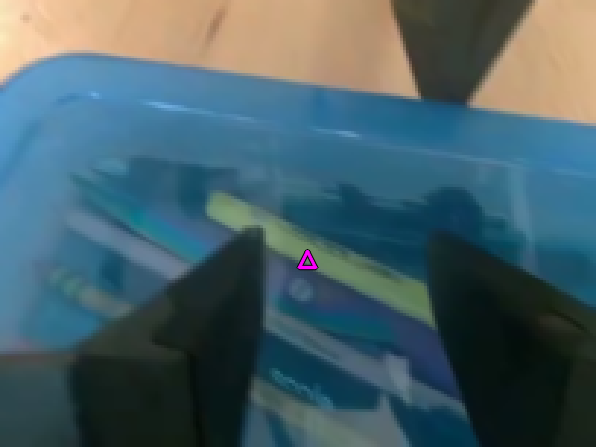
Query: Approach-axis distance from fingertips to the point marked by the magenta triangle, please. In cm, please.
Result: That'd be 3.3 centimeters.
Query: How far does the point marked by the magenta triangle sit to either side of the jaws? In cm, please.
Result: Roughly 1.1 centimeters to the left.
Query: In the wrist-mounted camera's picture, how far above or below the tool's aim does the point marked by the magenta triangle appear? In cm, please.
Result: 2.0 centimeters down in the tool frame.
